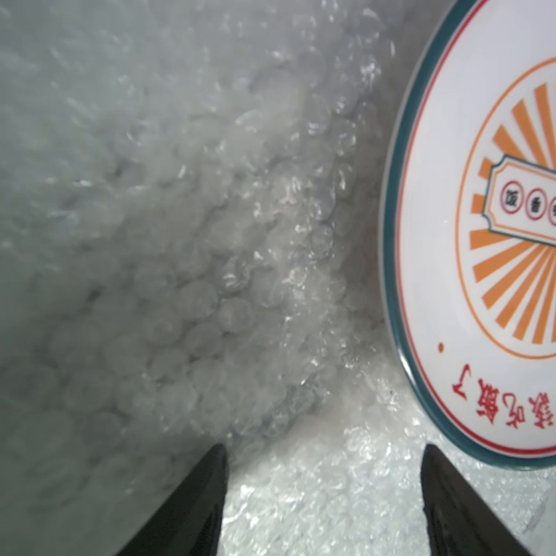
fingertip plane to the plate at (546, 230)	2 inches
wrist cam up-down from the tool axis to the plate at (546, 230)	up 2 inches
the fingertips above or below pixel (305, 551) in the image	above
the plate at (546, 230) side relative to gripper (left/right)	right
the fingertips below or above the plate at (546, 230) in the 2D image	below
